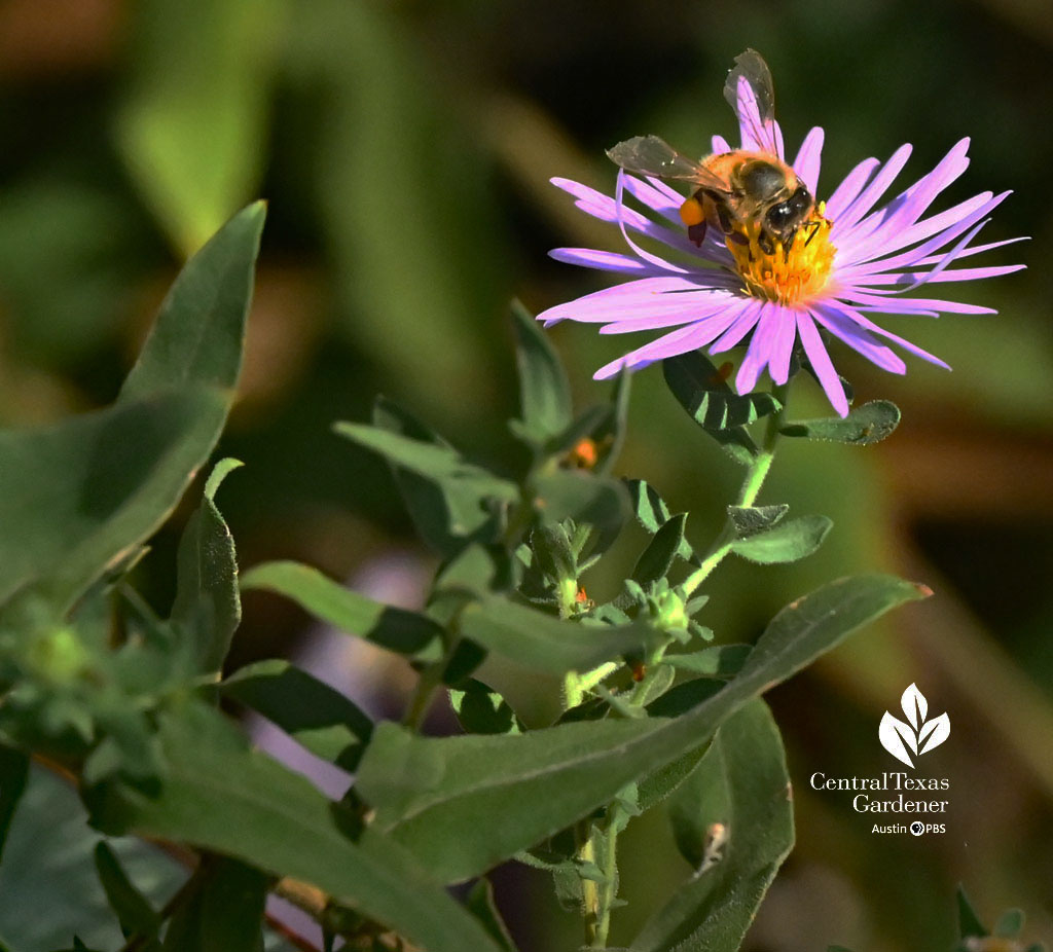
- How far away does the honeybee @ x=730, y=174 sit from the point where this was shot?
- 5.9 inches.
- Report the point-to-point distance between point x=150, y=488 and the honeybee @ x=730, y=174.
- 2.7 inches.
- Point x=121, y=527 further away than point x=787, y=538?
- No.
